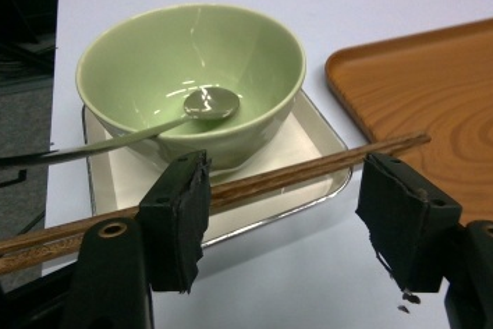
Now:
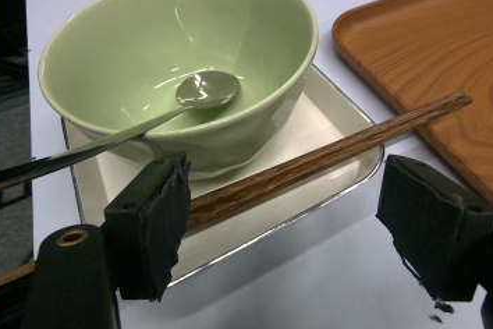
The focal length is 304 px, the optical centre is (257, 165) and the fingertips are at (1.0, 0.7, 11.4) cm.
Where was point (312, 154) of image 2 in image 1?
[291, 167]
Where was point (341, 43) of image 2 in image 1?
[332, 77]
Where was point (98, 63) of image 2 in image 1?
[122, 69]
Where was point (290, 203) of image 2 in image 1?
[267, 206]
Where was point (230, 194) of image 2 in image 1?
[220, 192]
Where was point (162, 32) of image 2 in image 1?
[178, 49]
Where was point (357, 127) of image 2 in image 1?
[334, 150]
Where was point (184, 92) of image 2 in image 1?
[191, 103]
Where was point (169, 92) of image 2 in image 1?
[178, 101]
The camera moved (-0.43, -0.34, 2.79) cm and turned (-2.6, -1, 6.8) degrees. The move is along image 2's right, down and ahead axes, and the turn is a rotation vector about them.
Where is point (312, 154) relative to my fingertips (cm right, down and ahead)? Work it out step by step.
Same point in image 1: (291, 167)
Lens distortion: small
Corrected for the turn = (291, 167) rotated by (2.6, 1, -6.8) degrees = (296, 149)
Shift in x = 296 - 312 = -16 px
Pixels from centre = 296 - 257 = 39 px
Depth = (focal length * move right - pixels from centre * move ahead) / shift = (304 * (-0.43) - 39 * 2.79) / (-16) = (-130.72 - 108.81) / (-16) = -239.53 / (-16) = 15.0 cm
Right of the camera = (x - centre x) * depth / focal length = (312 - 257) * 15.0 / 304 = 2.7 cm
Down from the camera = (y - centre y) * depth / focal length = (154 - 165) * 15.0 / 304 = -0.5 cm
From the fingertips = (right, down, depth) - fingertips = (2.7, -0.5, 15.0) - (1.0, 0.7, 11.4) = (1.7, -1.2, 3.6) cm
Between the fingers? no
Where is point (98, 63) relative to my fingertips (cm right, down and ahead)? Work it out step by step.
Same point in image 1: (122, 69)
Lens distortion: small
Corrected for the turn = (122, 69) rotated by (2.6, 1, -6.8) degrees = (115, 71)
Shift in x = 115 - 98 = 17 px
Pixels from centre = 115 - 257 = -142 px
Depth = (focal length * move right - pixels from centre * move ahead) / shift = (304 * (-0.43) - (-142) * 2.79) / 17 = (-130.72 - (-396.18)) / 17 = 265.46 / 17 = 15.6 cm
Right of the camera ~ -8.3 cm
Down from the camera ~ -5.3 cm
From the fingertips = (right, down, depth) - fingertips = (-8.3, -5.3, 15.6) - (1.0, 0.7, 11.4) = (-9.3, -6.0, 4.2) cm
Between the fingers? no
